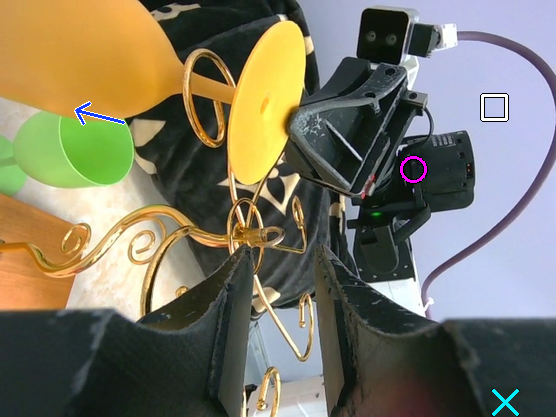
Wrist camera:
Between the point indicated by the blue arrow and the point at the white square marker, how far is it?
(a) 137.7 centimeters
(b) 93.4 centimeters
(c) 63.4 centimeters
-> (c) 63.4 centimeters
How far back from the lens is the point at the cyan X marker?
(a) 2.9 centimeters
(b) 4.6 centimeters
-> (a) 2.9 centimeters
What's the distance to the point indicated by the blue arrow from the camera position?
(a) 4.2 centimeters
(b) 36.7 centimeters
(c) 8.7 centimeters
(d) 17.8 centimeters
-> (d) 17.8 centimeters
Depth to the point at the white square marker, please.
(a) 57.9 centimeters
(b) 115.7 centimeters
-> (a) 57.9 centimeters
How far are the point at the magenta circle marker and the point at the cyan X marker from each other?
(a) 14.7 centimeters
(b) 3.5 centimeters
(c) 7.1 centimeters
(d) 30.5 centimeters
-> (d) 30.5 centimeters
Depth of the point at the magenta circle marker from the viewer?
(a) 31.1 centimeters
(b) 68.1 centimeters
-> (a) 31.1 centimeters
